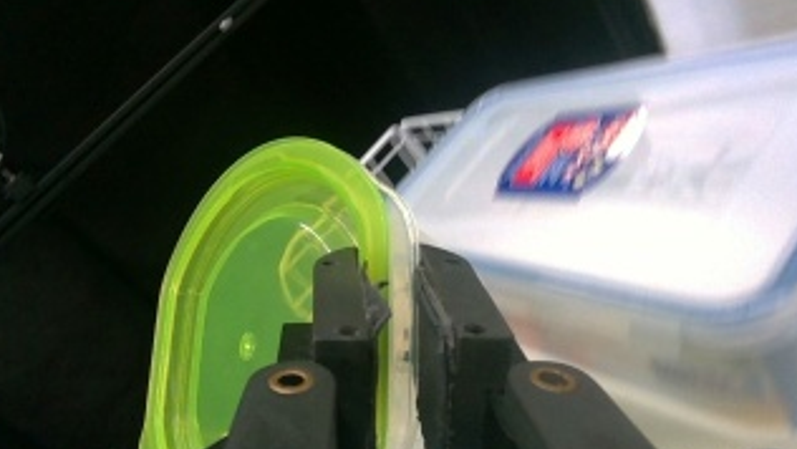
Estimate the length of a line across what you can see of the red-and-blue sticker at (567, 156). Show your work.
Real size ≈ 5.3 cm
Edge pixels: (520, 194), (628, 107)
Apparent size = √((628 - 520)² + (194 - 107)²) = 139 px
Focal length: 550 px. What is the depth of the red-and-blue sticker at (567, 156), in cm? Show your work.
Distance from the camera = focal length · real size / apparent size = 550 · 5.3 / 139 = 21.0 cm
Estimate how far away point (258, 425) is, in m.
0.069
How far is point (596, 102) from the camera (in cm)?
23.1
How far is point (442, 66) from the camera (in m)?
1.360
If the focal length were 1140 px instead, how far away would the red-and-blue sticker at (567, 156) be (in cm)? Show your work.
Distance from the camera = focal length · real size / apparent size = 1140 · 5.3 / 139 = 43.5 cm
